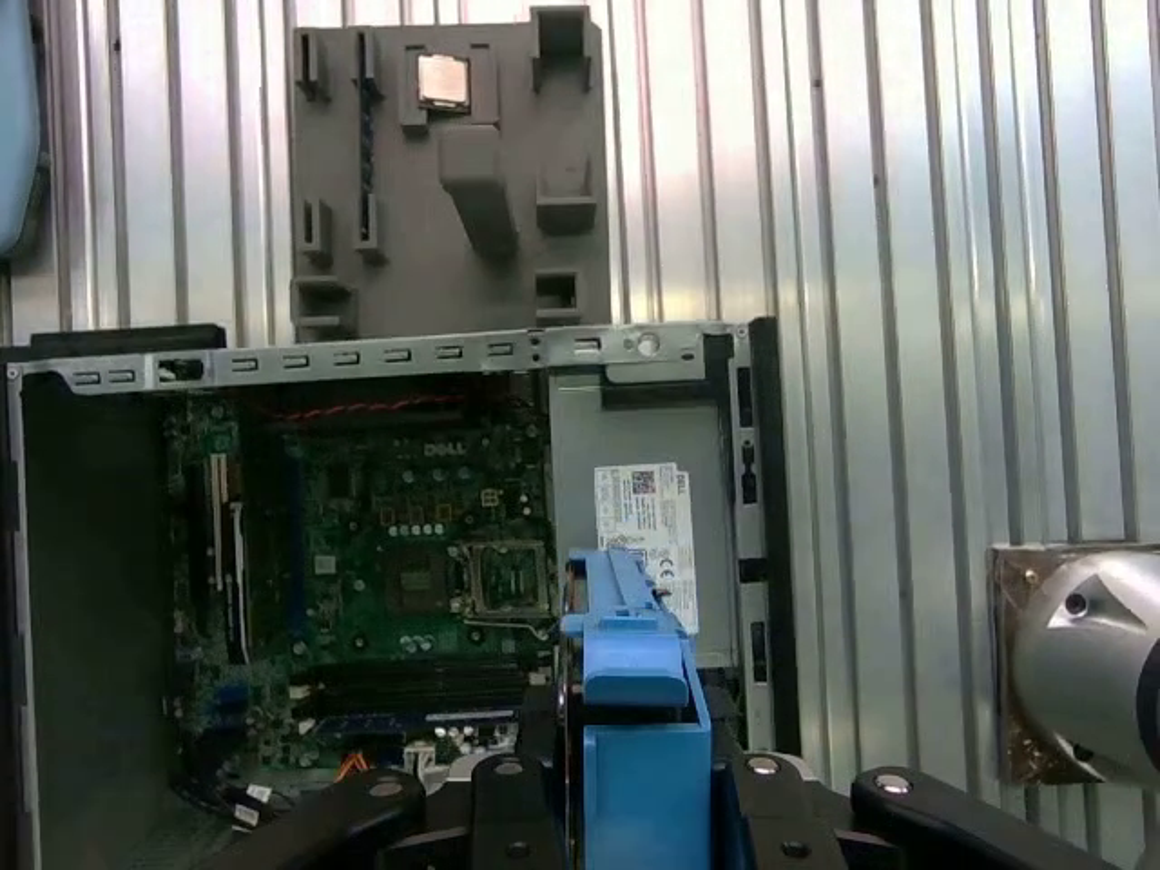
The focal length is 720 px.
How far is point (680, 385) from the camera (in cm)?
32.2
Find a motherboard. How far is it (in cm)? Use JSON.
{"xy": [359, 542], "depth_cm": 46.2}
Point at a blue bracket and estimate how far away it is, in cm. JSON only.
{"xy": [649, 751], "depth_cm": 12.1}
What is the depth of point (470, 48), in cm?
47.4
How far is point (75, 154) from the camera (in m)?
0.485
